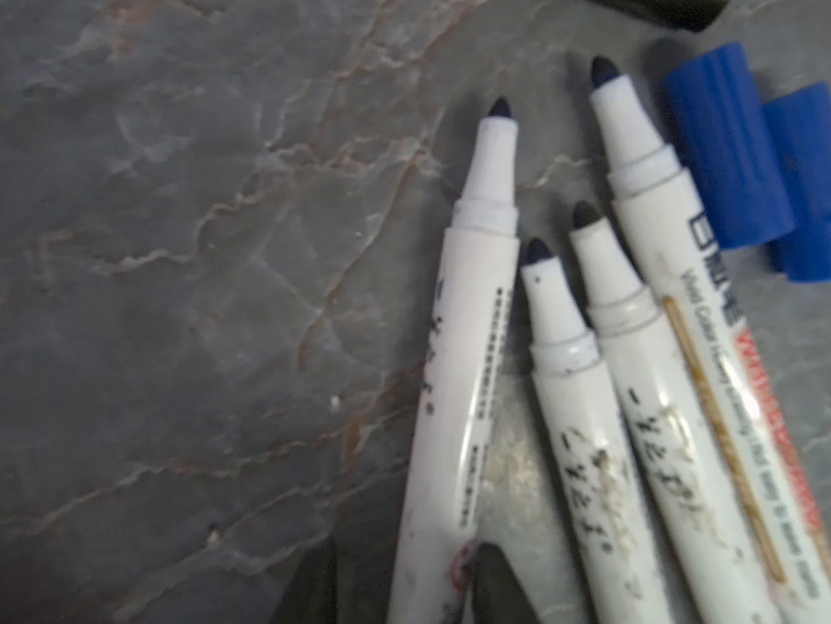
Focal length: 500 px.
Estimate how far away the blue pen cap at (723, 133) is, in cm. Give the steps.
Physical size: about 3.4 cm
Edge pixels: (699, 56), (758, 243)
Size in pixels = sqrt((758 - 699)^2 + (243 - 56)^2) = 196 px
Distance from the camera = focal length * physical size / size in pixels = 500 * 3.4 / 196 = 8.7 cm
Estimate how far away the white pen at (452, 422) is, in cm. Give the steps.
Physical size: about 1.3 cm
Edge pixels: (416, 417), (491, 429)
Size in pixels = sqrt((491 - 416)^2 + (429 - 417)^2) = 76 px
Distance from the camera = focal length * physical size / size in pixels = 500 * 1.3 / 76 = 8.6 cm
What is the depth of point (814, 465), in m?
0.108
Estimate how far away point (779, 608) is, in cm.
9.9
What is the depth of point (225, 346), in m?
0.094
